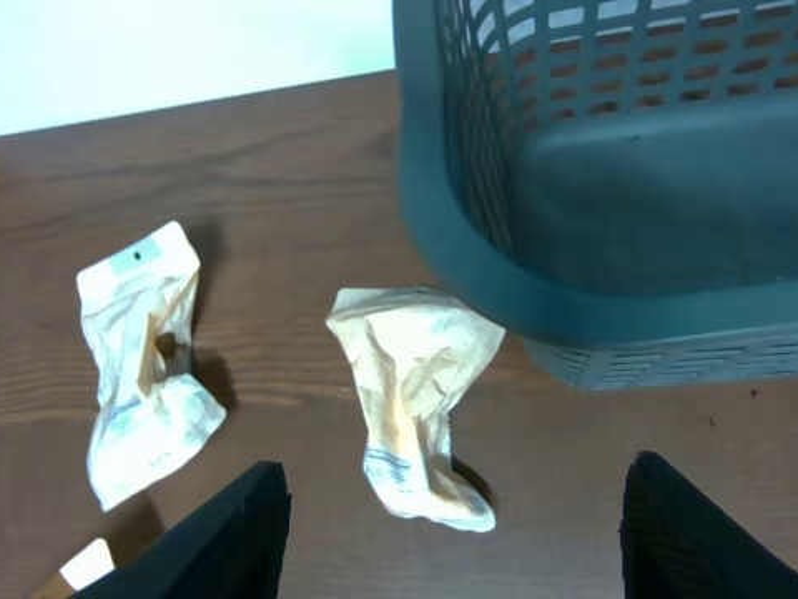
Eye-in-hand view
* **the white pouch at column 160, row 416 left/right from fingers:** Left: 7.8 inches
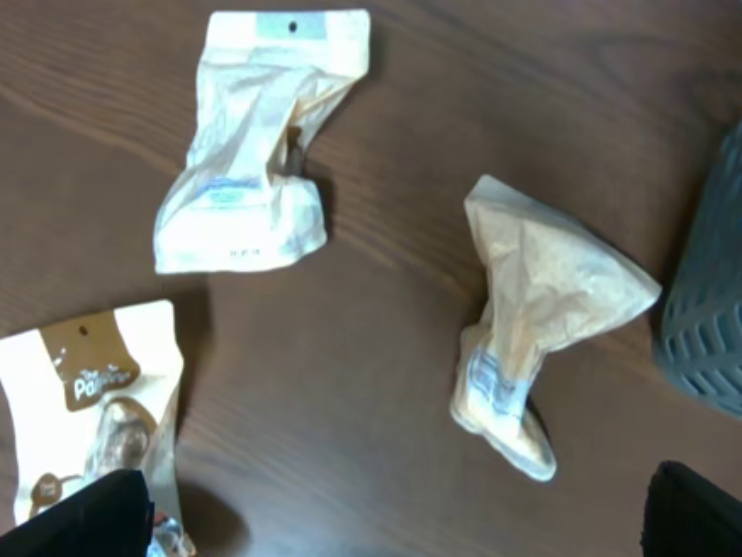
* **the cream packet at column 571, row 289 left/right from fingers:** Right: 5.8 inches
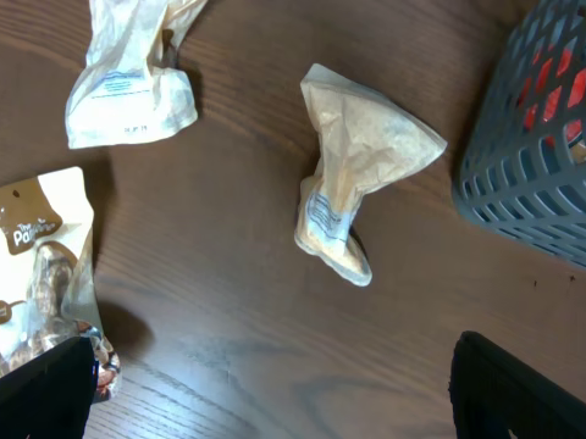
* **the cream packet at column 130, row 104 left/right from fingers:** Left: 4.3 inches
